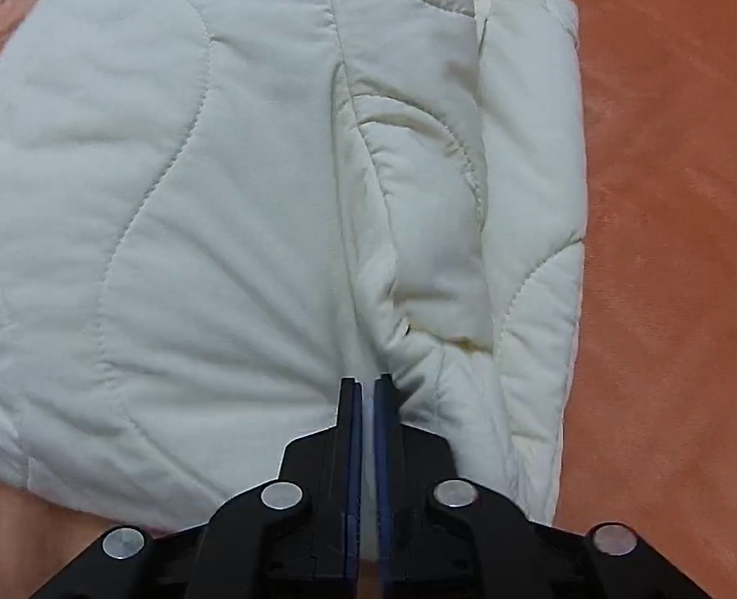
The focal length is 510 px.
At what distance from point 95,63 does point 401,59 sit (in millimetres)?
92

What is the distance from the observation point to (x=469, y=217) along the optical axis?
0.387ft

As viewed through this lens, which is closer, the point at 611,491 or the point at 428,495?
the point at 428,495

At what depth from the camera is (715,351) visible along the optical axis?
0.500 ft

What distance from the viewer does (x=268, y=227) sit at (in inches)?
4.59

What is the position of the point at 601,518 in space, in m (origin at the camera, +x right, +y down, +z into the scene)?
(0.074, 0.071, 0.141)

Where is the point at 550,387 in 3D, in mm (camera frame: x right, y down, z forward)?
(49, 24, 130)

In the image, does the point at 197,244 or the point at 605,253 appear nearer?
the point at 197,244

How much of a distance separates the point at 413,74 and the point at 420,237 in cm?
4.3

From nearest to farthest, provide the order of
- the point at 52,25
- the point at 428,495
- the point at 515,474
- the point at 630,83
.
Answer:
the point at 428,495 < the point at 515,474 < the point at 52,25 < the point at 630,83

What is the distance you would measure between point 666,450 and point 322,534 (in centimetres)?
12.7

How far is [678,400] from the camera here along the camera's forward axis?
150 mm

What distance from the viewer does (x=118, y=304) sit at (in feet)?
0.38

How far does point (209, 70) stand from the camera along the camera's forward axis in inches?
4.67

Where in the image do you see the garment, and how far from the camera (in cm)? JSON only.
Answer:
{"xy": [171, 177], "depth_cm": 11.7}

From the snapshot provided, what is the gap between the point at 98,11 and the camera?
134mm

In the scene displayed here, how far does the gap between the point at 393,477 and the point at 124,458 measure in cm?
7.5

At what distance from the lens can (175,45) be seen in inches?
4.79
